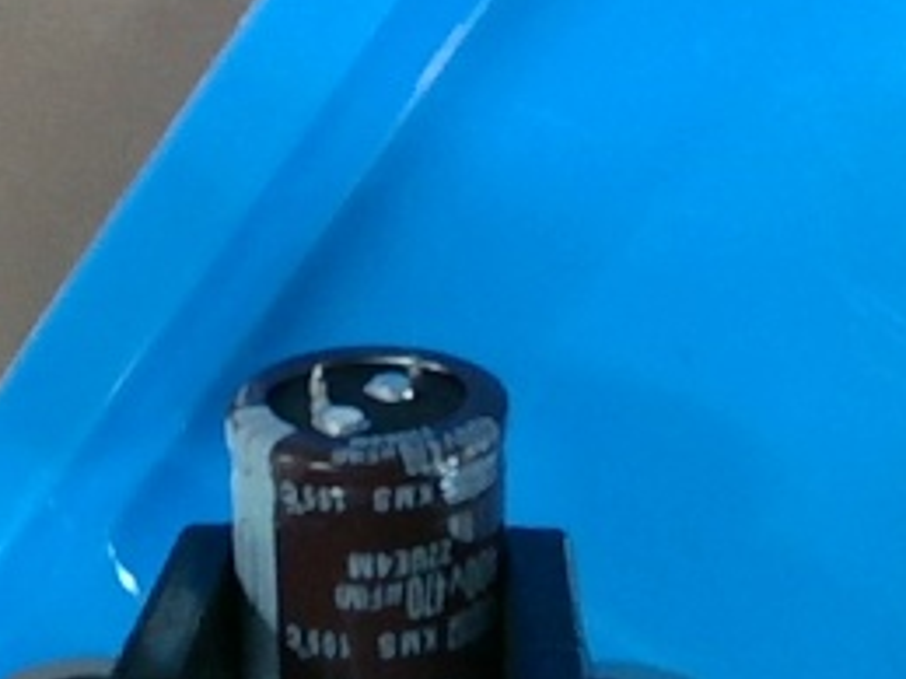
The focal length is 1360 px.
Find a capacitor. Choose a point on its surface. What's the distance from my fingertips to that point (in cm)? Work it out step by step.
Where the fingertips would meet: pixel (370, 653), depth ~ 16.4 cm
Capacitor: pixel (365, 596), depth ~ 13.7 cm
Ahead = object depth - fingertip depth = 13.7 - 16.4 = -2.7 cm
Right of the fingertips ~ 0.1 cm
Down from the fingertips ~ -1.6 cm
Distance = sqrt(ahead**2 + right**2 + down**2) = sqrt((-2.7)**2 + 0.1**2 + (-1.6)**2) = 3.1 cm
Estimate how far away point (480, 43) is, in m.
0.19
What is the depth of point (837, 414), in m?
0.20
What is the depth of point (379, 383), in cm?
15.0
